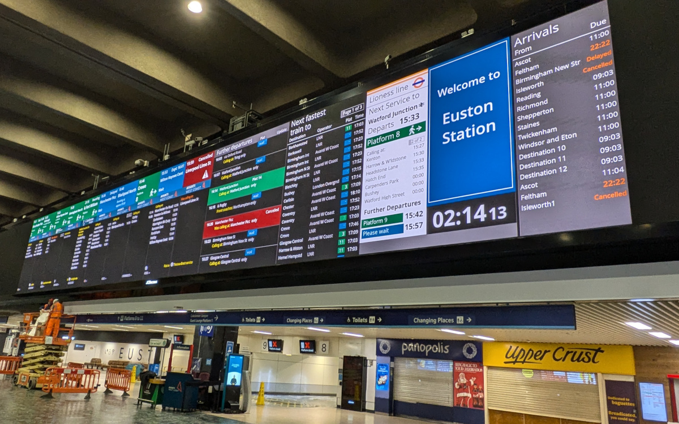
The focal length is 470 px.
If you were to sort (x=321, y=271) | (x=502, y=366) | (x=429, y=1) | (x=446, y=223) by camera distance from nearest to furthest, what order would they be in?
(x=446, y=223), (x=321, y=271), (x=429, y=1), (x=502, y=366)

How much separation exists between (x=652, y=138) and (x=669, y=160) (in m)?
0.19

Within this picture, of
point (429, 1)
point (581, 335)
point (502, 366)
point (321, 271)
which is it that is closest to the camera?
point (321, 271)

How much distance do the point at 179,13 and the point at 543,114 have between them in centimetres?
505

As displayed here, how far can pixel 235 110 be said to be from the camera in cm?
801

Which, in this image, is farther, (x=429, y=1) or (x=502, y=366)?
(x=502, y=366)

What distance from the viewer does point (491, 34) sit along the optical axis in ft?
14.3

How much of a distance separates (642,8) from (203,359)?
1272cm

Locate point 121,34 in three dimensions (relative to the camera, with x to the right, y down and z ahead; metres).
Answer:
(-3.00, -2.44, 6.47)

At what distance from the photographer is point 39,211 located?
46.1ft

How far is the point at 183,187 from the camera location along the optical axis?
7094mm

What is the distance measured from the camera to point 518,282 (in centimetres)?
414

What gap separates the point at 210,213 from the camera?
21.0 feet

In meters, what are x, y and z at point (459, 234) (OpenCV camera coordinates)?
(1.01, 0.19, 3.95)

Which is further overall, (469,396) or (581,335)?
(469,396)

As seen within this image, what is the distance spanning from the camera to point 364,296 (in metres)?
5.40

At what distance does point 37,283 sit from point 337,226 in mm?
8001

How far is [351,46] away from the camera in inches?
265

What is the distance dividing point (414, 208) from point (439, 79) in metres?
1.35

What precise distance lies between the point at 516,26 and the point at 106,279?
709 centimetres

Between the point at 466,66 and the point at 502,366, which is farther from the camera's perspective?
the point at 502,366

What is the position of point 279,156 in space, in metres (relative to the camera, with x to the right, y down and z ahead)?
(-0.75, -0.70, 5.88)

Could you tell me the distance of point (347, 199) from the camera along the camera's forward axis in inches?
193
